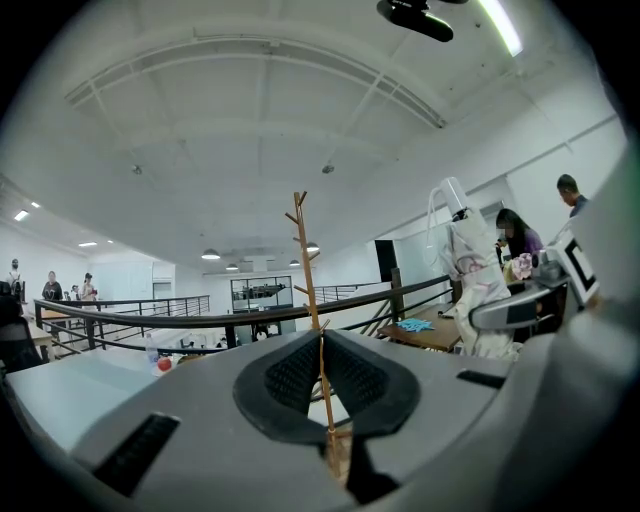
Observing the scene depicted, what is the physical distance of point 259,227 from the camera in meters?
4.924

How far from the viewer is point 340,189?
12.809 ft

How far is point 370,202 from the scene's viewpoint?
12.589 ft

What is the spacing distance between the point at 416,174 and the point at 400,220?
3.501 feet

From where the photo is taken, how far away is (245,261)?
21.462ft

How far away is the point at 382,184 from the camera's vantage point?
3425mm

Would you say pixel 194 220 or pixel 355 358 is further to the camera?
pixel 194 220

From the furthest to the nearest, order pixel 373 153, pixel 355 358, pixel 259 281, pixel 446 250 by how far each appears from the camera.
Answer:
1. pixel 259 281
2. pixel 373 153
3. pixel 446 250
4. pixel 355 358

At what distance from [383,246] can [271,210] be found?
3.751 meters

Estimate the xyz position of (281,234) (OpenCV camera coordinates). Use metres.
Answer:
(-1.434, -0.828, 5.644)

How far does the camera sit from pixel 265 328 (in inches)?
258.78

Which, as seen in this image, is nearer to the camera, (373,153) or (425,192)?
(425,192)

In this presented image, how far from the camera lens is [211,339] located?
5.169 m

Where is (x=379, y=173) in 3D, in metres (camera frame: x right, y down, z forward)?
(1.555, -2.130, 3.453)

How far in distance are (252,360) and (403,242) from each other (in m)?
5.927

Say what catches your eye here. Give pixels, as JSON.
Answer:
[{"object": "coat rack", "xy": [305, 261]}]

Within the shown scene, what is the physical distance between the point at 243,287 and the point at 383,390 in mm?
7777

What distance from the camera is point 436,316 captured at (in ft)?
3.619
